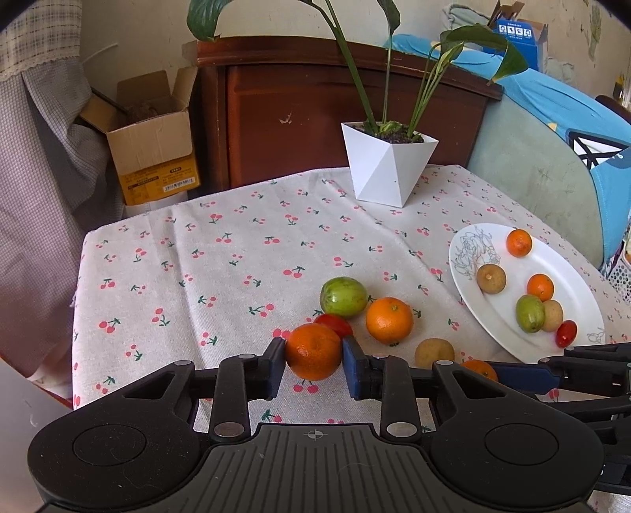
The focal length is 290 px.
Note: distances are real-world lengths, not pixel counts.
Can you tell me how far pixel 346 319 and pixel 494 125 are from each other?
0.488 m

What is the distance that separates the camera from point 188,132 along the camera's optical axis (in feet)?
1.179

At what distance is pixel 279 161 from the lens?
333 millimetres

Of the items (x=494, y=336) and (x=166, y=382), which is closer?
(x=166, y=382)

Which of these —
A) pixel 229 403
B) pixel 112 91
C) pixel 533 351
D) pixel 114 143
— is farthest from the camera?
pixel 112 91

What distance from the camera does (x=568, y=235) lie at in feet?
1.168

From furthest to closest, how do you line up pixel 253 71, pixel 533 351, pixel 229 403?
pixel 253 71 → pixel 533 351 → pixel 229 403

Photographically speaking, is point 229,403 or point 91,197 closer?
point 229,403

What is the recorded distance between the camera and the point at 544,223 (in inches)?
14.03

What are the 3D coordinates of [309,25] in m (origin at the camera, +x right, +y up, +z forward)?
(-0.018, 0.597, 0.527)

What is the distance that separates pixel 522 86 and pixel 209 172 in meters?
0.546

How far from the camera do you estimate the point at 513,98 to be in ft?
1.205

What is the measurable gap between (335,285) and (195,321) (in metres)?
0.101

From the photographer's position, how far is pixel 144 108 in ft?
1.470

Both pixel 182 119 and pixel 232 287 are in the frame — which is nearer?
pixel 232 287

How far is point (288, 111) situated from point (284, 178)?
0.084 meters

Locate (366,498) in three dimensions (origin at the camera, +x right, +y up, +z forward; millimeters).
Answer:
(9, -39, 40)

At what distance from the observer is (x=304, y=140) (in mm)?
327

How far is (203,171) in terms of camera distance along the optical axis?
17.17 inches

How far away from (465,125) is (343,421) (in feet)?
1.628

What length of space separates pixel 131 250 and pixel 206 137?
204 millimetres

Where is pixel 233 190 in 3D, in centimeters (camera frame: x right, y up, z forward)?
(-9.7, 9.6, 32.3)

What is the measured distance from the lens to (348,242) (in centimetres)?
27.9
